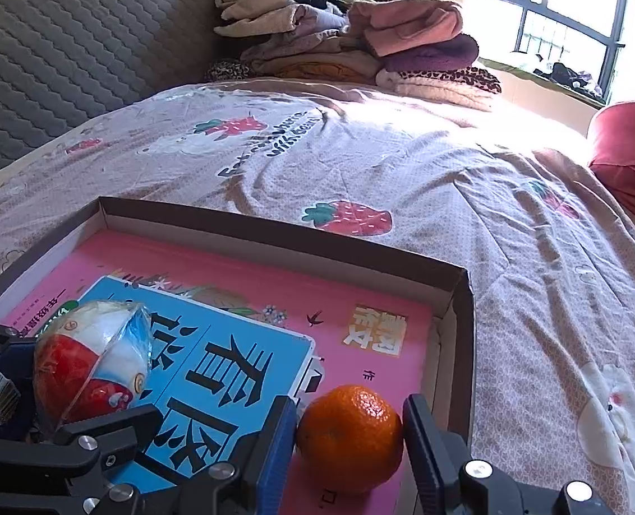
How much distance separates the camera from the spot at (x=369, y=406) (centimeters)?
10.3 centimeters.

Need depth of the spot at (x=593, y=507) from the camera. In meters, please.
0.042 meters.

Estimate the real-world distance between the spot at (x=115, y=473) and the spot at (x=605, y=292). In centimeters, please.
35.9 centimeters.

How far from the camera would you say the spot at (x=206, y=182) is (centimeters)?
32.3 centimeters.

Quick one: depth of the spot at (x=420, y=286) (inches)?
7.6 inches.

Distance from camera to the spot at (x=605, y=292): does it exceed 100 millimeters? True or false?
True.

